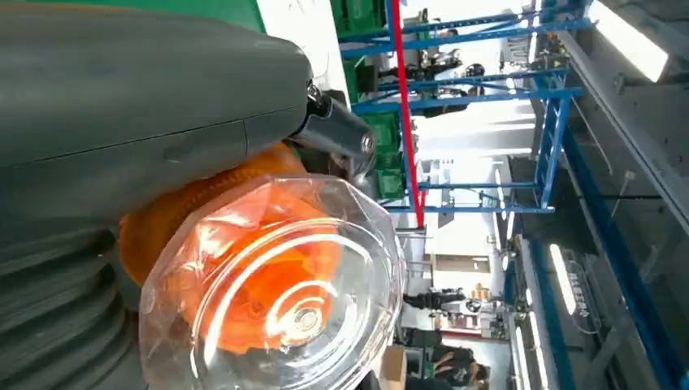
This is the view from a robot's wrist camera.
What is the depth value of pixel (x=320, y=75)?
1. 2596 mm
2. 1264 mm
2.
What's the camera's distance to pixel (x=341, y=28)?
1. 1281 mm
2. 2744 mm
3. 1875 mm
2.
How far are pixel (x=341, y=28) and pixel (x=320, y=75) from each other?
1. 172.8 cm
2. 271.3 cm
1.
